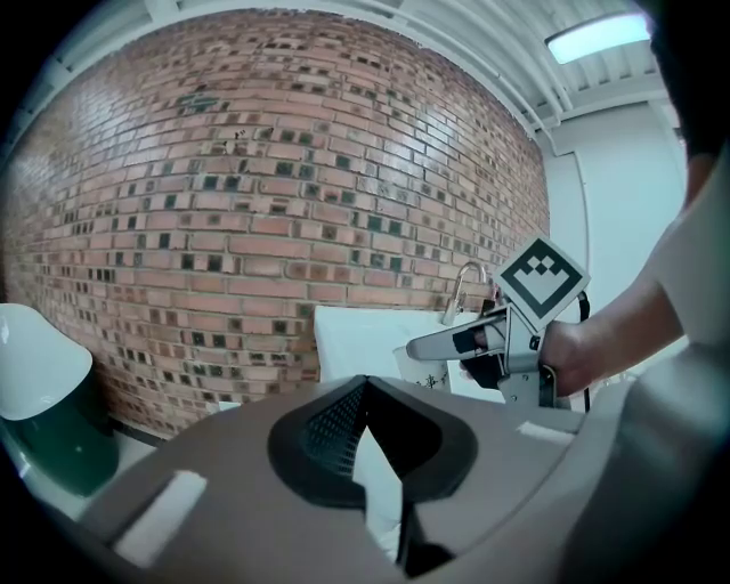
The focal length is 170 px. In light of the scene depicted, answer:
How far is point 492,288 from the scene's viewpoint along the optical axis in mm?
805

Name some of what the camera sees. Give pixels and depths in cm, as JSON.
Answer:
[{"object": "cup", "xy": [429, 371], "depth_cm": 17.6}]

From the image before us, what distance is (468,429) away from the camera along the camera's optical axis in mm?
44

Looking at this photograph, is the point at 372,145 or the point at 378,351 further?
the point at 372,145

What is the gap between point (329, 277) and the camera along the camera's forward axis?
1.725ft

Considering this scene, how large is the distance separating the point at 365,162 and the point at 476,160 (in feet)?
2.070

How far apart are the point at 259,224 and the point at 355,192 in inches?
12.18

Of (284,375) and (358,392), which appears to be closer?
(358,392)

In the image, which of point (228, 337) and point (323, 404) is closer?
point (323, 404)

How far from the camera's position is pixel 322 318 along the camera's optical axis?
488 millimetres

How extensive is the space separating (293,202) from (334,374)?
0.471m

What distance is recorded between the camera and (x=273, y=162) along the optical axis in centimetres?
41.0

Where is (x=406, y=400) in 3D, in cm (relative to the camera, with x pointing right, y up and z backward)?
(1.9, -4.9, -6.8)

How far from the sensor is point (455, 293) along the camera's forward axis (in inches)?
24.35

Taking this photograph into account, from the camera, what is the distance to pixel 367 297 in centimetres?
57.9

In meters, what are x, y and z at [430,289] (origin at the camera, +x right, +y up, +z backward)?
(0.267, 0.008, -0.663)

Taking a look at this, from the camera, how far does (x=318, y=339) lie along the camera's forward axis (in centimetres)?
39.0

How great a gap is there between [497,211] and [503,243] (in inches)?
7.16
